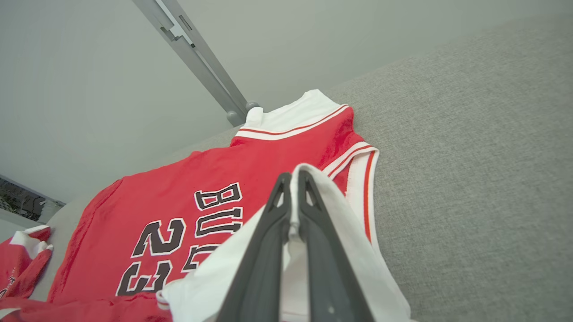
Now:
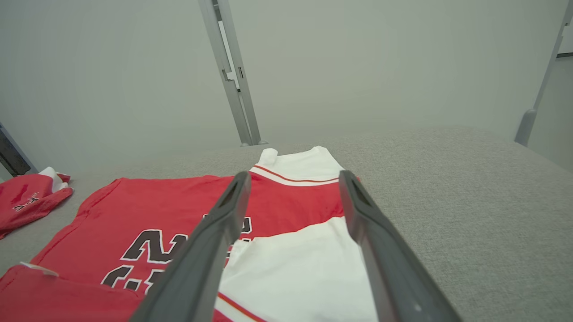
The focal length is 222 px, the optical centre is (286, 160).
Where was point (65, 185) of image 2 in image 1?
[42, 246]
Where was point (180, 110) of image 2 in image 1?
[140, 96]
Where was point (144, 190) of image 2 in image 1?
[104, 251]
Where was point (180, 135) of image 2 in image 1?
[156, 123]
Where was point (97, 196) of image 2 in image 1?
[60, 269]
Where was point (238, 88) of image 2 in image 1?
[191, 43]
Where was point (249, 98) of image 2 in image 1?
[210, 53]
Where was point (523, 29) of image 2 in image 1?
out of view
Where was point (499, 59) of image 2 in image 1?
out of view
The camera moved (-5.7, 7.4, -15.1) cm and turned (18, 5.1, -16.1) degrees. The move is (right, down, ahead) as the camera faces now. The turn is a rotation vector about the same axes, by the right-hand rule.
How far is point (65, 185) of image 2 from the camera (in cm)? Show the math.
In image 1: (42, 246)
Lens distortion: too large to triangulate
Depth ≈ 44.3 cm
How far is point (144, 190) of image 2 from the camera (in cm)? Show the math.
In image 1: (104, 251)
Lens distortion: too large to triangulate
Depth ≈ 37.1 cm
